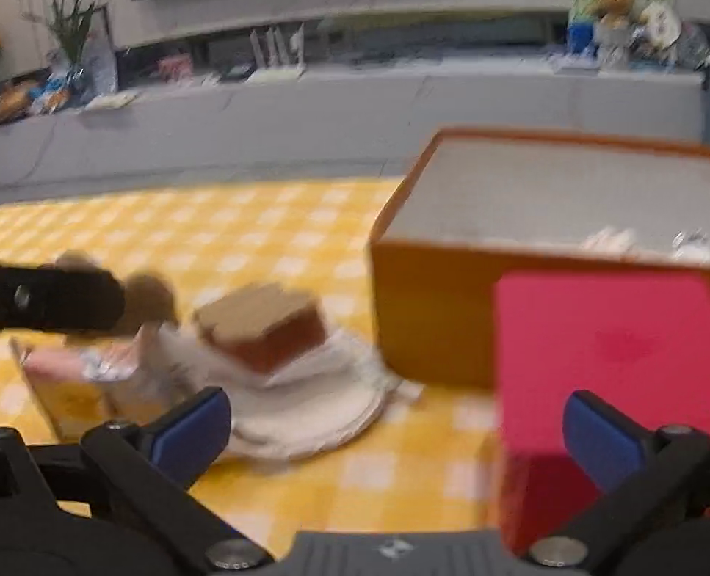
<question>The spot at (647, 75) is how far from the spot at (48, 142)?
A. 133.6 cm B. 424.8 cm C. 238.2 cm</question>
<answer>C.</answer>
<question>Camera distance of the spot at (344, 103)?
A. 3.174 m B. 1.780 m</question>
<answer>B.</answer>
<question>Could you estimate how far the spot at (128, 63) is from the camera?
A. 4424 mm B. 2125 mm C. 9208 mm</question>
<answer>B.</answer>
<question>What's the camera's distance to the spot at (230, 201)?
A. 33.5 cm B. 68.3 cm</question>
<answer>B.</answer>
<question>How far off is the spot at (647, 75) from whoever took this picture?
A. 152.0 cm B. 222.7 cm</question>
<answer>A.</answer>
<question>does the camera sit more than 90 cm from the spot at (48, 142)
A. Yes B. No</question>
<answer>A.</answer>
